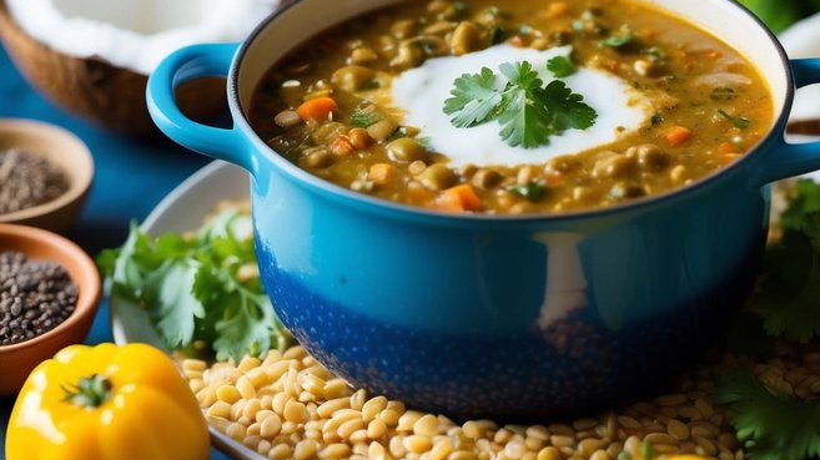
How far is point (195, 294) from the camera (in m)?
2.344
